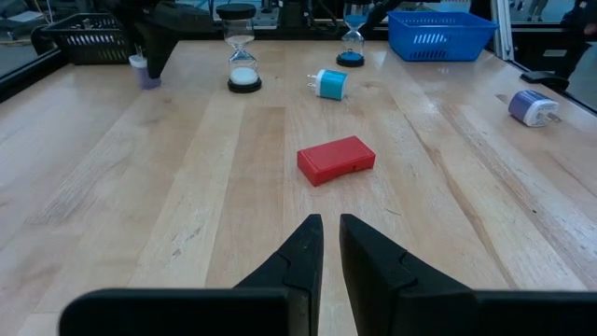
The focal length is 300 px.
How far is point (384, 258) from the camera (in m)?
0.071
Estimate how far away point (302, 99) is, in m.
0.384
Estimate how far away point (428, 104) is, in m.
0.378
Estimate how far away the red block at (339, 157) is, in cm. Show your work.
Real size ~ 6.4 cm
Endpoints: (301, 170), (369, 148)
Apparent size = sqrt((369 - 301)**2 + (170 - 148)**2) = 71 px
Depth = focal length * real size / apparent size = 300 * 6.4 / 71 = 27.0 cm
